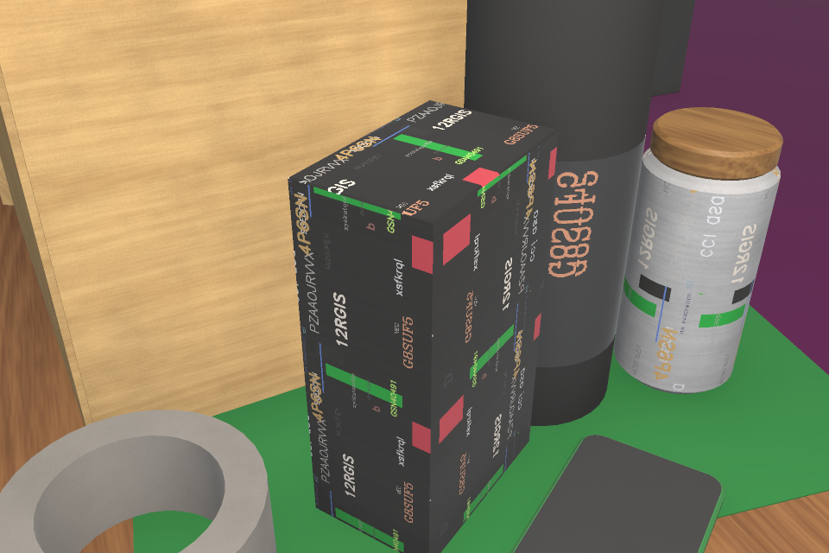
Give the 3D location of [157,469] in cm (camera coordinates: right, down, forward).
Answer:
(-11.9, 8.9, 39.7)

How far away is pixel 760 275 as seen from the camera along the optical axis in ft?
6.90

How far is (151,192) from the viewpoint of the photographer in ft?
1.28

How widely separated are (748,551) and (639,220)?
170mm

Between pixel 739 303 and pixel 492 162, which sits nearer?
pixel 492 162

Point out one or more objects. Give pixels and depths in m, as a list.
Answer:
- box (421,315): 0.313 m

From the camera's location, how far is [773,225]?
231.6 cm

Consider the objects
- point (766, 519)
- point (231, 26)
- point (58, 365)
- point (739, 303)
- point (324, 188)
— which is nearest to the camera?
point (324, 188)

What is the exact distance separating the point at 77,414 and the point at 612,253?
0.985 feet

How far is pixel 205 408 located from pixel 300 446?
0.06 m

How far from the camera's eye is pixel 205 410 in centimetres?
46.5

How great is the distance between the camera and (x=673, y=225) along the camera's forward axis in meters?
0.43

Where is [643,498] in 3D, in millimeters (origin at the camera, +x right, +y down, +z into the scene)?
(109, 105, 407)

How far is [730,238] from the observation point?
425 mm

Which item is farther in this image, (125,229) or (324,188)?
(125,229)

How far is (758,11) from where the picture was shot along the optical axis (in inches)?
164.04

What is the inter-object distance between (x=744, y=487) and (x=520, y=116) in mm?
216

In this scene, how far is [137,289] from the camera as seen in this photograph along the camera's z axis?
0.41 metres
